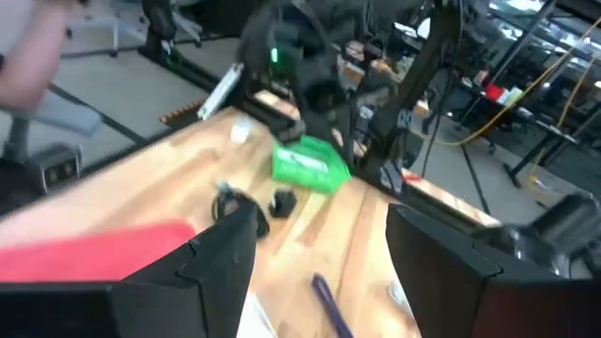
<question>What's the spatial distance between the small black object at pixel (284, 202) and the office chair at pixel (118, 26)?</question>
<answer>Somewhere around 3190 mm.</answer>
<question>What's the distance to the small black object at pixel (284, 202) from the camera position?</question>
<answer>Close to 481 mm.</answer>
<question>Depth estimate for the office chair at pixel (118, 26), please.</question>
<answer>That's 2837 mm.</answer>
